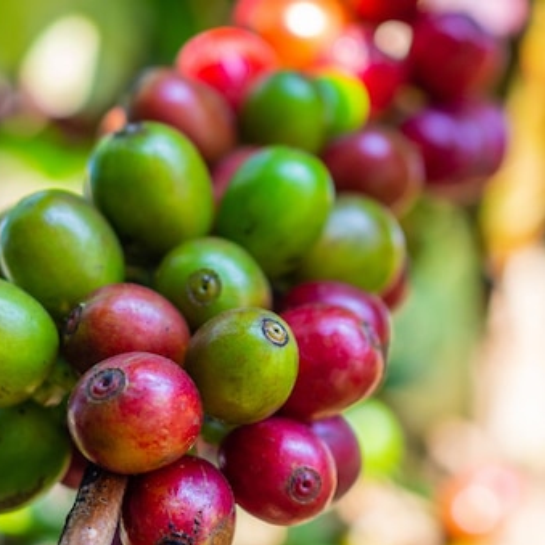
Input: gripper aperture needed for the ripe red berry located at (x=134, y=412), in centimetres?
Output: Probably around 1.4 centimetres.
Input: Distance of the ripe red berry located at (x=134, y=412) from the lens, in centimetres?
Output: Approximately 15.7 centimetres.
